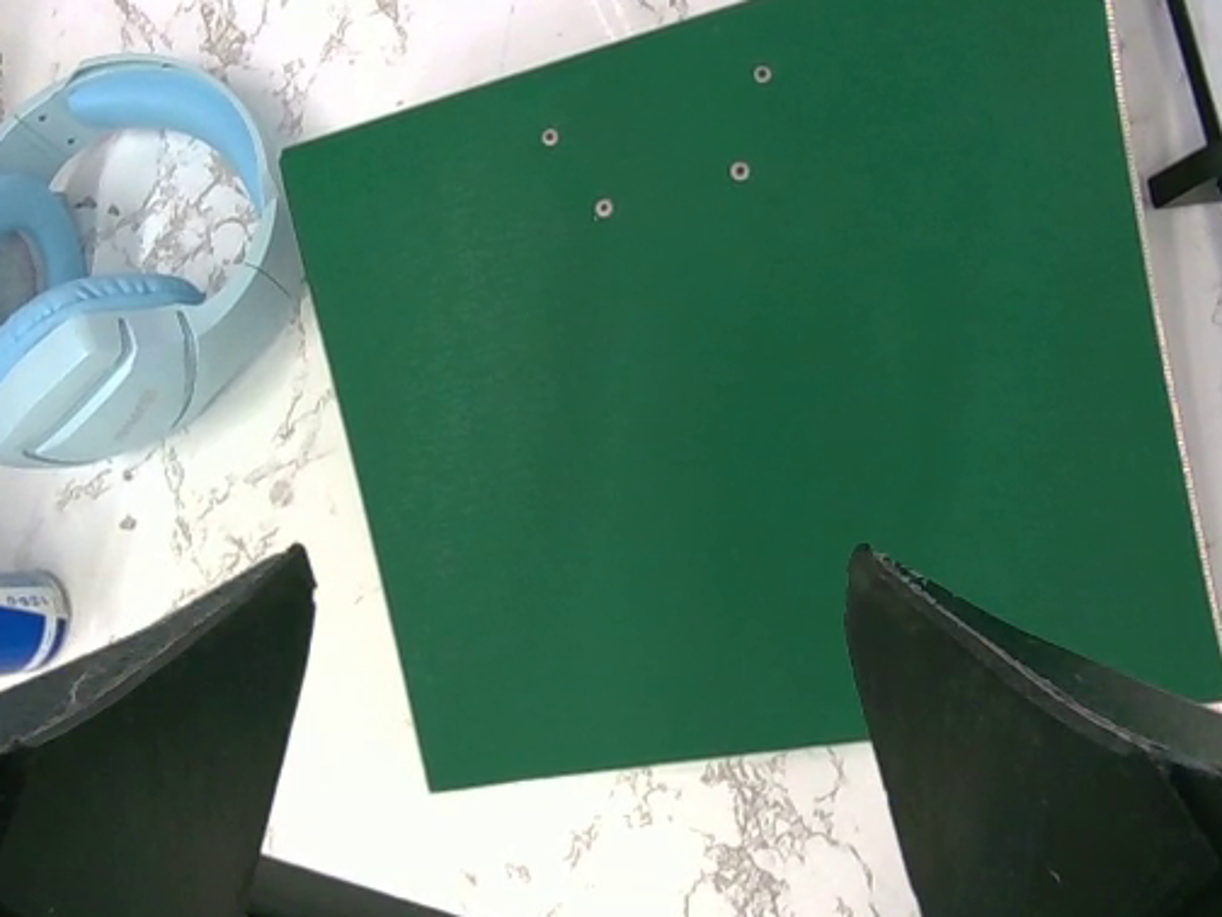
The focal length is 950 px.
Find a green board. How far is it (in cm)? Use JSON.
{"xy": [643, 379], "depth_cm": 37.0}
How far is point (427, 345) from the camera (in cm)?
38.9
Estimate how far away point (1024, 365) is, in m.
0.338
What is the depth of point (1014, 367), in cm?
33.9
